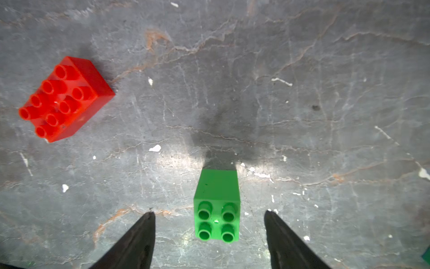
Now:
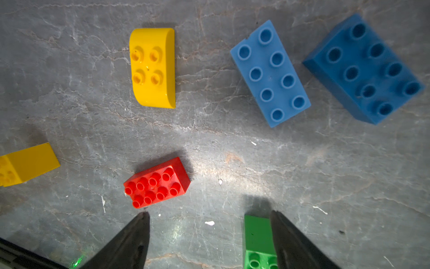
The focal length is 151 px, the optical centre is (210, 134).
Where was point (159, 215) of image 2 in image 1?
[94, 158]
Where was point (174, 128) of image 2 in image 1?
[71, 16]
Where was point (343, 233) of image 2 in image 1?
[318, 107]
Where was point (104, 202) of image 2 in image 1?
[26, 161]
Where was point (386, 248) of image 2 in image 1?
[375, 113]
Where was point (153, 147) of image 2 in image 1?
[56, 57]
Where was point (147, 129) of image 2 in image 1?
[39, 30]
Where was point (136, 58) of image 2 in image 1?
out of view
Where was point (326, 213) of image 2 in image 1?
[290, 84]
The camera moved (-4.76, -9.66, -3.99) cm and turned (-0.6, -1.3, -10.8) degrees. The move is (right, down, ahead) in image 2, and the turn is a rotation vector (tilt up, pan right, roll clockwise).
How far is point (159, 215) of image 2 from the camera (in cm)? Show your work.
In image 1: (94, 158)
Lens distortion: small, but non-square pixels can throw off triangulation
Depth by eye ≈ 18.9 cm
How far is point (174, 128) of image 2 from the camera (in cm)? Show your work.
In image 1: (71, 16)
Lens distortion: small, but non-square pixels can throw off triangulation
Depth by eye ≈ 15.5 cm
